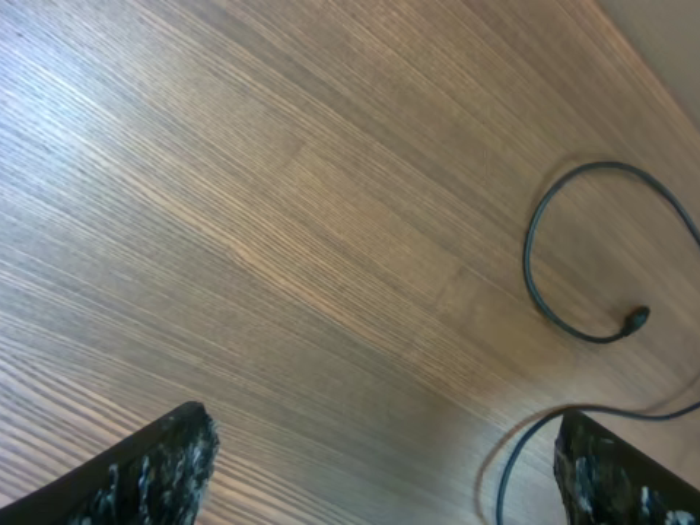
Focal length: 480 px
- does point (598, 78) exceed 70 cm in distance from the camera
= no
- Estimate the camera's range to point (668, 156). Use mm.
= 468
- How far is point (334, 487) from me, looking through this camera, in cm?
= 38.1
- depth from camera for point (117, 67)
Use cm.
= 31.6
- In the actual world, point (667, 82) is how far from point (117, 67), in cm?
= 49.9
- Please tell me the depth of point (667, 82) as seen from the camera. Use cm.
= 45.7
